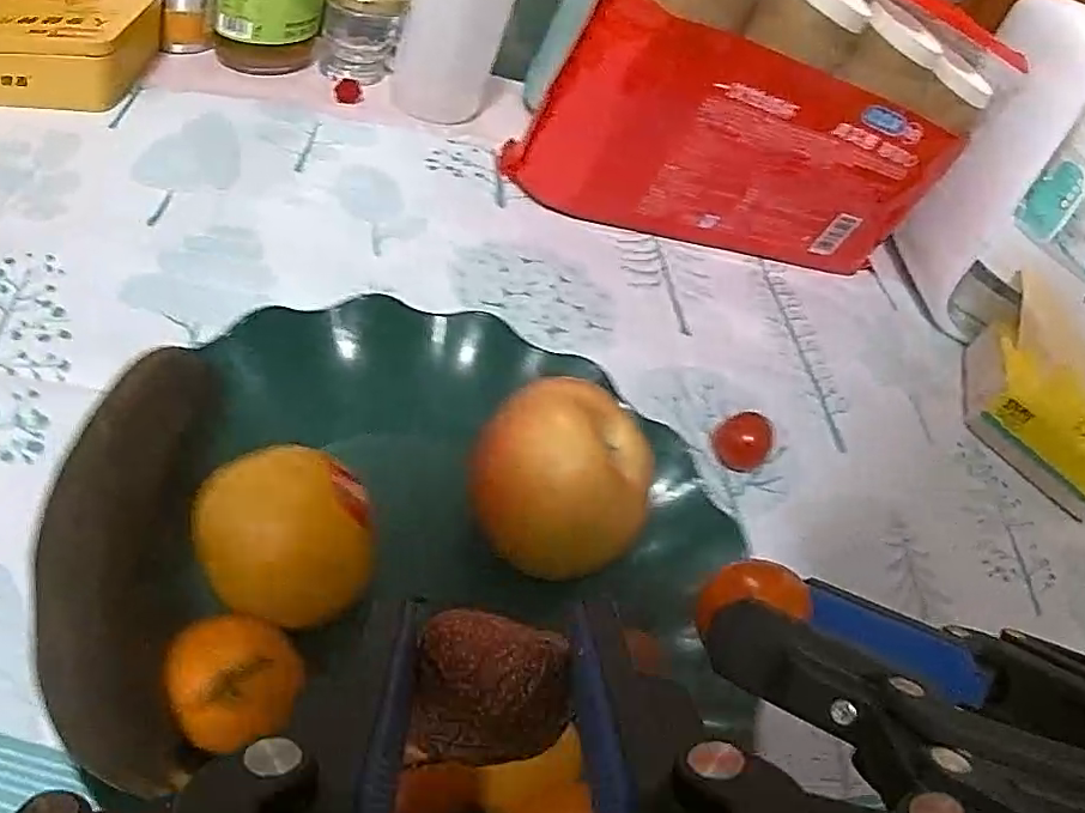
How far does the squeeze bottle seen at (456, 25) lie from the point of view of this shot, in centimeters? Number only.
39.8
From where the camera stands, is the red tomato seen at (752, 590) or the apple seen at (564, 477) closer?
red tomato
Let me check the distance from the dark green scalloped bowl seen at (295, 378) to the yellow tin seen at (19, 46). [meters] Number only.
0.294
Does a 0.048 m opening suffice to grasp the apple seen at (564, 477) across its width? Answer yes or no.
No
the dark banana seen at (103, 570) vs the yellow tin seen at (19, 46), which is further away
yellow tin
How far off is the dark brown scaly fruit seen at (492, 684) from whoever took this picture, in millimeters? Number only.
113
